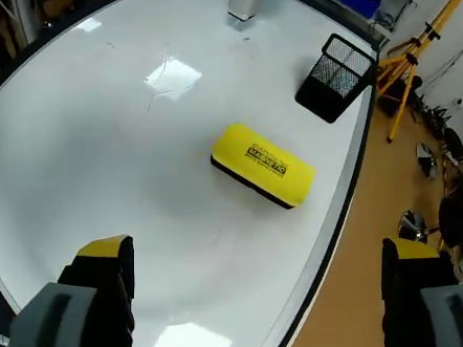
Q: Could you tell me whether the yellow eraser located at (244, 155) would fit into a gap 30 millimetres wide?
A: Nope
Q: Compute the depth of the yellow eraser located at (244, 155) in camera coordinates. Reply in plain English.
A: The camera is separated from the yellow eraser located at (244, 155) by 22.7 centimetres.
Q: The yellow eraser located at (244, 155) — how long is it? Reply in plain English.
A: End to end, the yellow eraser located at (244, 155) spans about 10.8 centimetres.
